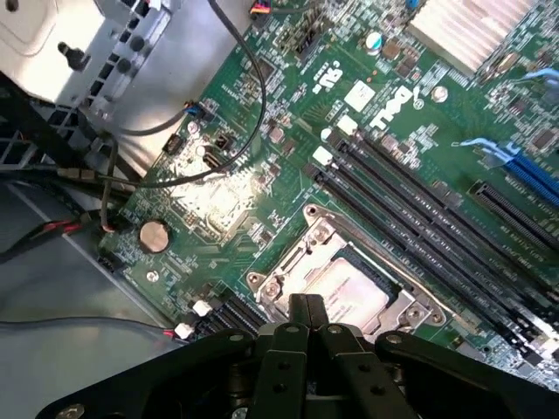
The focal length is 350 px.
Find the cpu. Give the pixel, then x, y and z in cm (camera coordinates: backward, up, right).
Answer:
(348,285), at (-19.7, -4.1, 3.9)

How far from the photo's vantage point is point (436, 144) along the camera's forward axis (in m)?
0.18

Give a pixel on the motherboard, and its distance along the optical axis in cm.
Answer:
(299, 159), 20.1 cm

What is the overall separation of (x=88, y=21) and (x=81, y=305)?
0.503 ft

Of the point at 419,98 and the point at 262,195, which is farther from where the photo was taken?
the point at 262,195

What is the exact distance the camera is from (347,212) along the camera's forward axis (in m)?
0.20

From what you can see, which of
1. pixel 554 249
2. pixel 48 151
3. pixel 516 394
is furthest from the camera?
pixel 48 151

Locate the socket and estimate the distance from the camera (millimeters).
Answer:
(288, 278), 206 millimeters

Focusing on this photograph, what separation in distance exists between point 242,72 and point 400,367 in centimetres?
17.3

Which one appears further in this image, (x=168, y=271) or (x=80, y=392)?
(x=168, y=271)

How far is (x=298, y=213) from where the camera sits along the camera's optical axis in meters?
0.20

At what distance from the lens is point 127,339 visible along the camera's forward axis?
206 mm

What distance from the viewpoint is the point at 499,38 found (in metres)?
0.17

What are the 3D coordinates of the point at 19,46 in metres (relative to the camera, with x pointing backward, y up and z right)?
(-0.134, 0.066, -0.102)

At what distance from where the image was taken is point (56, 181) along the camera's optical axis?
234 mm

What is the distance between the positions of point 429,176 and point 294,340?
0.422 feet

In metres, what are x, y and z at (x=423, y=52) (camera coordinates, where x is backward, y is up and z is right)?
(-0.181, 0.085, 0.076)

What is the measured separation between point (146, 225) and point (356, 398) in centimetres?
18.2

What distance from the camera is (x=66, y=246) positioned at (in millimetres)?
227

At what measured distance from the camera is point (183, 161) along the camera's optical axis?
21.5 centimetres
